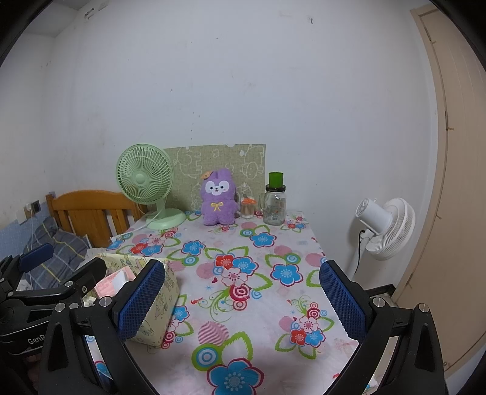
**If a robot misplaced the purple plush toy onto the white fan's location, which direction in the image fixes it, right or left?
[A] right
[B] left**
B

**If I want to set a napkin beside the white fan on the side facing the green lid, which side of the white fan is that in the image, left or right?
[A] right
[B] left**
B

